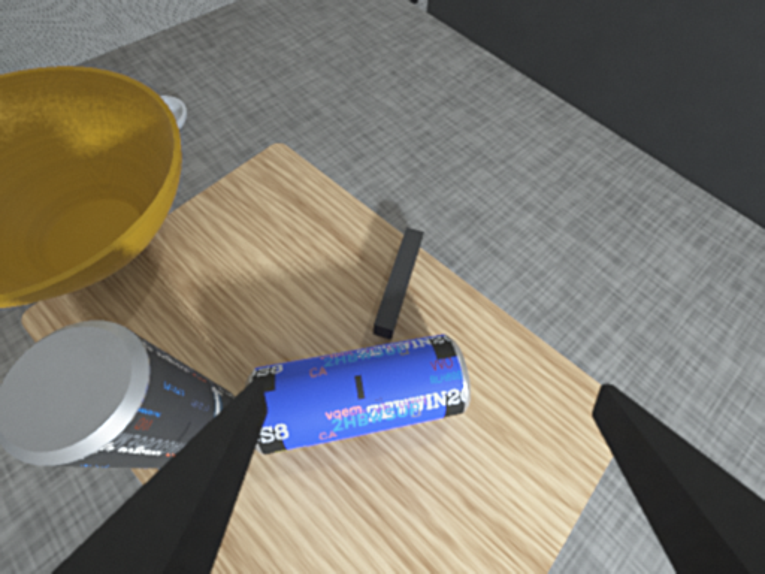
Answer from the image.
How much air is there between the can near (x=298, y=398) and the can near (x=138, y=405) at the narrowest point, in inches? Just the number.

0.5

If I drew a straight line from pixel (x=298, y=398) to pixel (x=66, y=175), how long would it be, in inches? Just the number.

11.4

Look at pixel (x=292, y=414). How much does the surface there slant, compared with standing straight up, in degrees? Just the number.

66

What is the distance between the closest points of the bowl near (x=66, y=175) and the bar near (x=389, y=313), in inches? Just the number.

6.2

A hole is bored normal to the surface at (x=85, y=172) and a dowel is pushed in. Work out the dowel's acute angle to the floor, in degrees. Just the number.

45

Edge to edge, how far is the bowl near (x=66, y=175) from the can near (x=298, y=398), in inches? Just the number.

4.2

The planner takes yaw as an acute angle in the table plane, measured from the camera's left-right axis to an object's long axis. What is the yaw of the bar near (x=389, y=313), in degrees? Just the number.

73

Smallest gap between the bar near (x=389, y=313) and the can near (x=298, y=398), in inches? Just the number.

0.5

